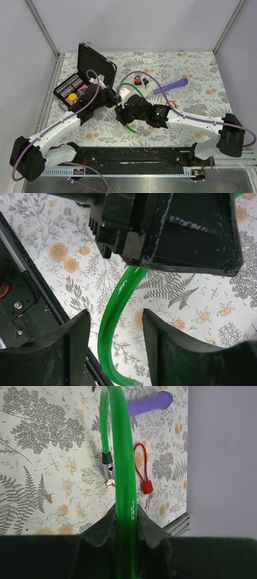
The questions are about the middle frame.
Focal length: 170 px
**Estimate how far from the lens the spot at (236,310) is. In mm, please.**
The camera is 291 mm from the spot at (236,310).

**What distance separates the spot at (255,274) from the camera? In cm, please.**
It's roughly 29.4 cm from the lens.

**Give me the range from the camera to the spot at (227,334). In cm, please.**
It's roughly 28.9 cm from the lens.

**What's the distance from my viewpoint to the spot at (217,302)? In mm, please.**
The camera is 296 mm from the spot at (217,302).

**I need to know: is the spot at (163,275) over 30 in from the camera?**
No.

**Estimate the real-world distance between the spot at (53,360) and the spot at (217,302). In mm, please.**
~293 mm

